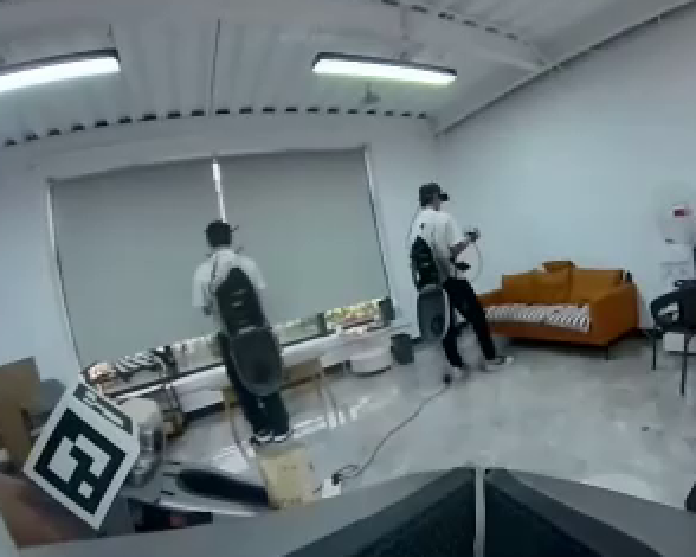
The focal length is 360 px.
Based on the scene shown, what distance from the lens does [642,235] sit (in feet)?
7.139

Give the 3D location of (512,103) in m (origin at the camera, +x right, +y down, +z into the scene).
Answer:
(1.566, -1.854, 3.196)

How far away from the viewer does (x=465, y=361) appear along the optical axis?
120.89 inches

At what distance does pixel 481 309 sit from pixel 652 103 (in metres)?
2.197

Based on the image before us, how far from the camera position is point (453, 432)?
1.989 metres

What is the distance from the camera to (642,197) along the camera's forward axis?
6.952 ft

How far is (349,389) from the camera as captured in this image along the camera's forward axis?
3.258m

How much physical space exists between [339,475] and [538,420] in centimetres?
119.1

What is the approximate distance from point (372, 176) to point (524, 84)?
1.956 m

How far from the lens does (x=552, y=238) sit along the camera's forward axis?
3045 mm

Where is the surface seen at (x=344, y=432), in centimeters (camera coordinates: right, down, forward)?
(-6.6, 105.8, 244.4)

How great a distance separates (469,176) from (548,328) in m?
2.145

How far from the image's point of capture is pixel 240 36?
246.5 cm

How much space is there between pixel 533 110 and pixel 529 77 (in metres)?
0.331

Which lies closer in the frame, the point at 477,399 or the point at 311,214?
the point at 477,399

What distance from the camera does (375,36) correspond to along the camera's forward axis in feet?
7.536

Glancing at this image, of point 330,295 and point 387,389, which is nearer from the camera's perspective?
point 387,389

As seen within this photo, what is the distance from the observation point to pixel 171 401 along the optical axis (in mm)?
3574

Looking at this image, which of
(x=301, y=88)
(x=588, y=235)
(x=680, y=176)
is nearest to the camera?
(x=680, y=176)

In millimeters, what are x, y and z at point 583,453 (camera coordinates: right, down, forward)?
(1053, 860, 1321)

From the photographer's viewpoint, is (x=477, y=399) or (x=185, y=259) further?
(x=185, y=259)

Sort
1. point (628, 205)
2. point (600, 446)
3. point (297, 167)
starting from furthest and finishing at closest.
point (297, 167) → point (628, 205) → point (600, 446)

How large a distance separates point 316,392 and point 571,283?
8.599 feet
